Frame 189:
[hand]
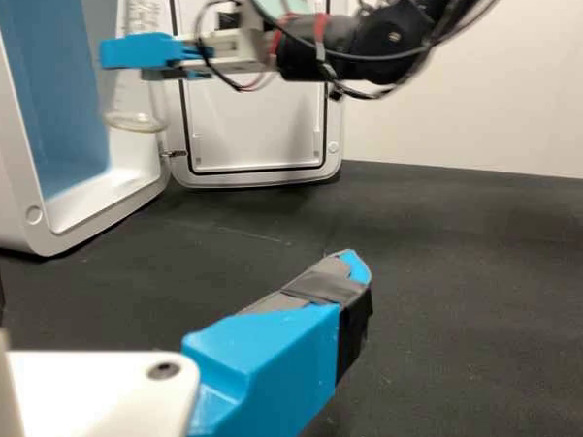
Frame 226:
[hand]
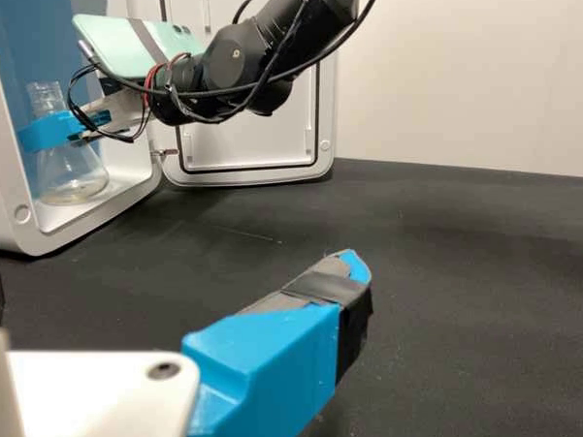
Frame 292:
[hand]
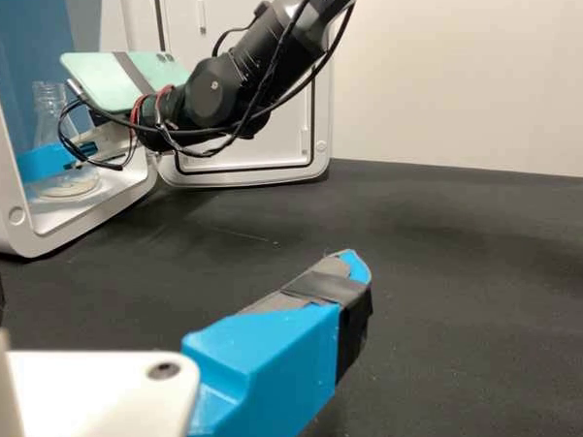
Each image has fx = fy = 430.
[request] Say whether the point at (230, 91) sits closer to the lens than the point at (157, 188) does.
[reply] Yes
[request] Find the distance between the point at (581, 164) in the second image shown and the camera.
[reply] The point at (581, 164) in the second image shown sits about 717 millimetres away.
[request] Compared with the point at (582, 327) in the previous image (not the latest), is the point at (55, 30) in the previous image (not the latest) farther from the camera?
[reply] Yes
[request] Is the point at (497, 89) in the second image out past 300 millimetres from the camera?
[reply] Yes
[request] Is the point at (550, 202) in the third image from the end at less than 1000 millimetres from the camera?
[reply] Yes
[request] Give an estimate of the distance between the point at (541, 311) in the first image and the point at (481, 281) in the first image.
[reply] About 59 millimetres.
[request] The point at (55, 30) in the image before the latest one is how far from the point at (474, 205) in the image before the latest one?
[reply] Roughly 628 millimetres.
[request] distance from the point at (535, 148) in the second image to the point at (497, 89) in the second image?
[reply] Straight line: 118 millimetres.
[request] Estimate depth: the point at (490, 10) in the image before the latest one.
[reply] Maybe 675 millimetres.
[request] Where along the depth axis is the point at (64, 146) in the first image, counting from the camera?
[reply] It's 678 millimetres away.
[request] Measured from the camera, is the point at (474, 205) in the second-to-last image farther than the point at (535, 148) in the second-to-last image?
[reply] No
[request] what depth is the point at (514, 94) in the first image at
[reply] About 706 millimetres from the camera.
